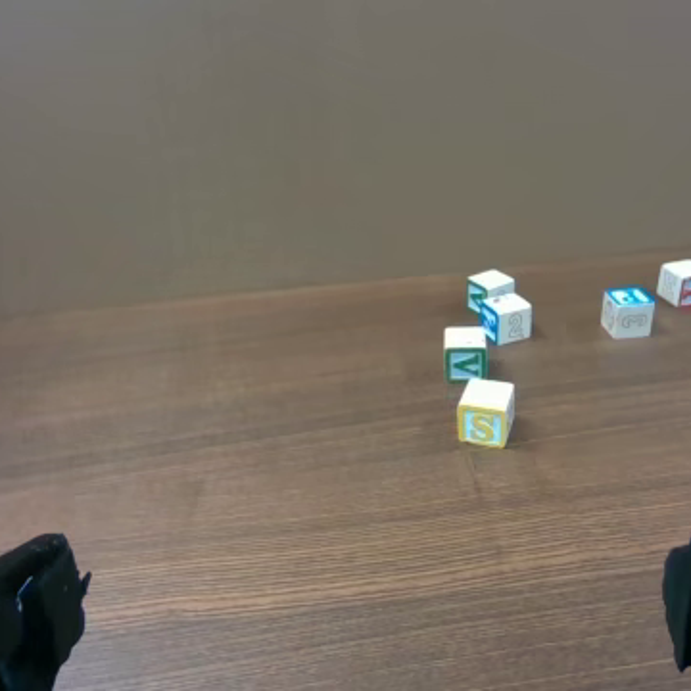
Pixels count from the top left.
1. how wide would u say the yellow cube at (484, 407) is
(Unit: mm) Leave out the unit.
35
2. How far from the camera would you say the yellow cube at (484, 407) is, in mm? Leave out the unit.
378
